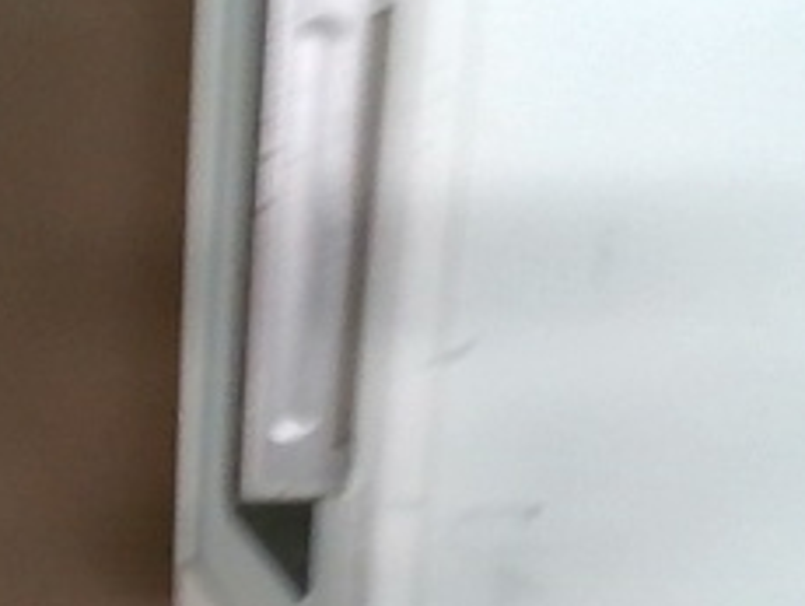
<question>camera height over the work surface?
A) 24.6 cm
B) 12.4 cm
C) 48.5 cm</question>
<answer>C) 48.5 cm</answer>
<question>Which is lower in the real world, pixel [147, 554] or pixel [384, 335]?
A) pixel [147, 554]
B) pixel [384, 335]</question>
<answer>A) pixel [147, 554]</answer>
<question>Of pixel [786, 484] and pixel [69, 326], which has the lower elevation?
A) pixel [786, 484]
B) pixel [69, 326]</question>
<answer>B) pixel [69, 326]</answer>
